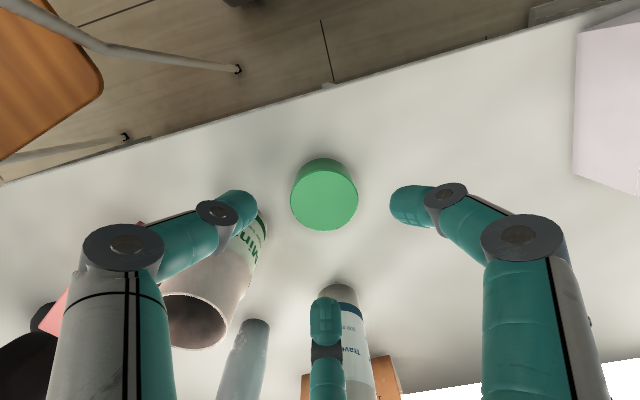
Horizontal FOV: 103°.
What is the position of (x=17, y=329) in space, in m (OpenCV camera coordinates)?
(-0.326, 0.139, 0.275)

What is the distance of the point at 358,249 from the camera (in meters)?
0.233

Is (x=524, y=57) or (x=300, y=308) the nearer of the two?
(x=524, y=57)

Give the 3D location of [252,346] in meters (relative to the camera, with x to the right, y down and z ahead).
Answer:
(-0.063, 0.137, 0.240)

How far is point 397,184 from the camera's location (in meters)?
0.206

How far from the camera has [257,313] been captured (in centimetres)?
26.7

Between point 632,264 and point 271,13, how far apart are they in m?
0.848

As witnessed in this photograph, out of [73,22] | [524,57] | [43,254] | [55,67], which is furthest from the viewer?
[73,22]

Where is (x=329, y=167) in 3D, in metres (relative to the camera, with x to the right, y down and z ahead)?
(0.007, -0.022, 0.176)

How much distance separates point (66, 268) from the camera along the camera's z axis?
9.47 inches

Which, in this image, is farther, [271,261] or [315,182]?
[271,261]

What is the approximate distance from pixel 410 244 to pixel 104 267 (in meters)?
0.217

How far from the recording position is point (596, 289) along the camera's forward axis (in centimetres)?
25.4

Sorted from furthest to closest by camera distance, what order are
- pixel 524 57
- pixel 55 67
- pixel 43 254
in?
pixel 55 67 > pixel 43 254 > pixel 524 57

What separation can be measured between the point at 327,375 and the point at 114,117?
1.015 m

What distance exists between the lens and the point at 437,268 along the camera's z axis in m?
0.242

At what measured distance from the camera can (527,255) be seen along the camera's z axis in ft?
0.202

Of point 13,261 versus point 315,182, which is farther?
point 13,261

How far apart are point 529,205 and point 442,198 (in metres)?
0.175

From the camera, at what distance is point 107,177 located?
0.202 meters

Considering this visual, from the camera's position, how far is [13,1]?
8.91 inches

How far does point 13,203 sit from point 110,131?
788 mm

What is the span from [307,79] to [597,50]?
27.72 inches
